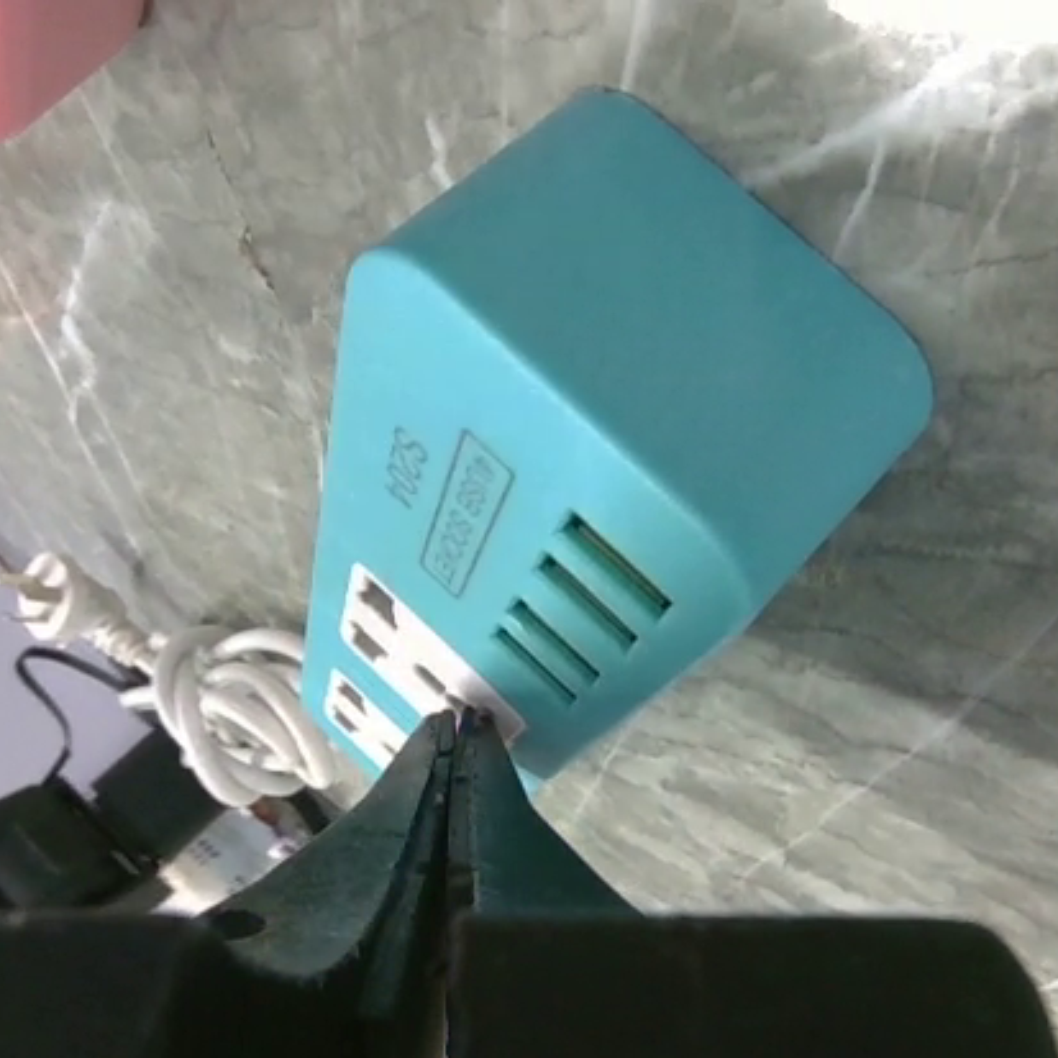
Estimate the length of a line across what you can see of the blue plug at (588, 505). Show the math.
Physical size ~ 4.8 cm
Edges: (346, 287), (734, 637)
Apparent size = sqrt((734 - 346)**2 + (637 - 287)**2) = 523 px
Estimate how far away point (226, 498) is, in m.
0.268
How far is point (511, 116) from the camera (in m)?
0.108
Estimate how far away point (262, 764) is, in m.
0.327
